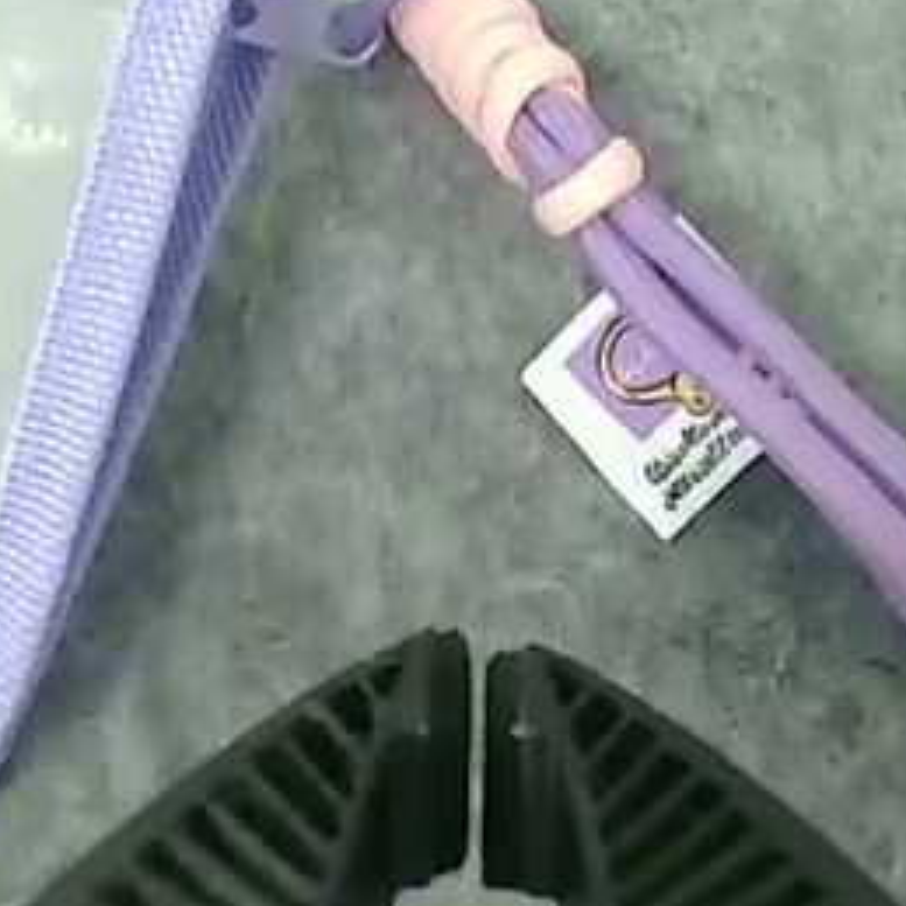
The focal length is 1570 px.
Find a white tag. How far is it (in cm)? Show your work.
Location: (659, 432)
Endpoints: (556, 337), (716, 498)
Span in pixels = sqrt((716 - 556)^2 + (498 - 337)^2) = 227 px
Actual span: about 2.9 cm
Depth = focal length * actual span / span in pixels = 1570 * 2.9 / 227 = 20.1 cm
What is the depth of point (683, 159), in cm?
20.8
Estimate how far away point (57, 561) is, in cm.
17.3
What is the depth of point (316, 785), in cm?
11.2
